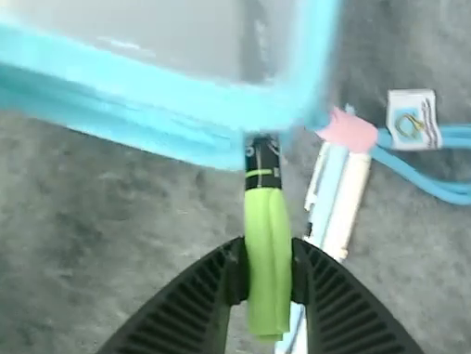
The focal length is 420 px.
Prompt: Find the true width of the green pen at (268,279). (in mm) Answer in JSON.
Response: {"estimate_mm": 15}

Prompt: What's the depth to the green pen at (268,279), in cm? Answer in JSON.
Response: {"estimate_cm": 13}

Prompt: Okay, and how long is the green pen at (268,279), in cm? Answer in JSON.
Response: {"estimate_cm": 6}

